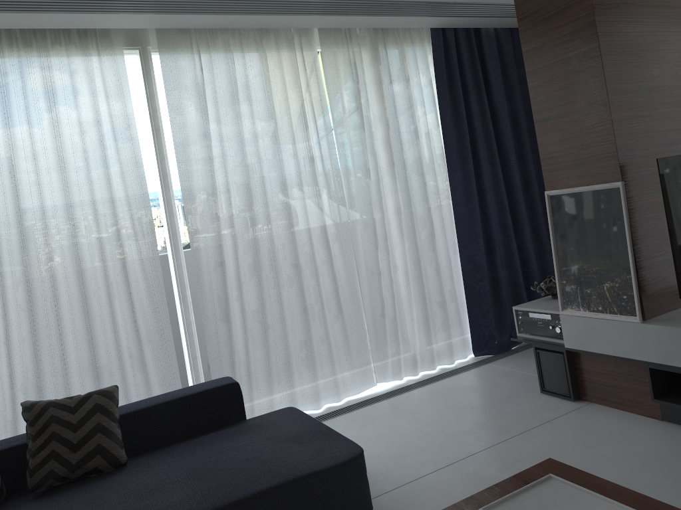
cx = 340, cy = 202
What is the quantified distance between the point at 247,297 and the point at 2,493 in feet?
5.46

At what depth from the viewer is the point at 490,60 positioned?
4.78 m

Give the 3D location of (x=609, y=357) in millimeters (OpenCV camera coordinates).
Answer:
(1404, 810, 3065)

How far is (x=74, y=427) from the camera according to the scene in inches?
101

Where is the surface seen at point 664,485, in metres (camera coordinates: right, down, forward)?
(1.29, 1.13, 2.34)

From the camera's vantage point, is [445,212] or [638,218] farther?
[445,212]

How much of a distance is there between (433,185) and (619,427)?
2.11 m

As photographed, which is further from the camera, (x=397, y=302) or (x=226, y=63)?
(x=397, y=302)

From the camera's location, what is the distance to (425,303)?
4.32m

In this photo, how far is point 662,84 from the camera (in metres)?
3.13

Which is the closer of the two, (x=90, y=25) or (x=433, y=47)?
(x=90, y=25)

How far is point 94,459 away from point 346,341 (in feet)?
6.03

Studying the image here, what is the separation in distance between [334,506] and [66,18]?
2775mm

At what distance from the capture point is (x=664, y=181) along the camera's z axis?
9.46 feet

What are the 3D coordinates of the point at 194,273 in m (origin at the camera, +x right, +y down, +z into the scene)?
(-0.95, 0.46, 3.80)

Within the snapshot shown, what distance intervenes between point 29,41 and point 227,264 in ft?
5.67

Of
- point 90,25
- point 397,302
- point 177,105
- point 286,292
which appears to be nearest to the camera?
point 90,25

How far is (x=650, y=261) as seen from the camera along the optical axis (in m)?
2.96

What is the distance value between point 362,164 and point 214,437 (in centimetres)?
209

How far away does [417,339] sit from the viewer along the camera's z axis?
4.30 meters

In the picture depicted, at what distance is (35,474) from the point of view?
2437 millimetres

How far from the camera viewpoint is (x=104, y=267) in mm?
3390

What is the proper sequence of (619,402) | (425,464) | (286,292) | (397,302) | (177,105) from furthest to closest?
(397,302), (286,292), (177,105), (619,402), (425,464)
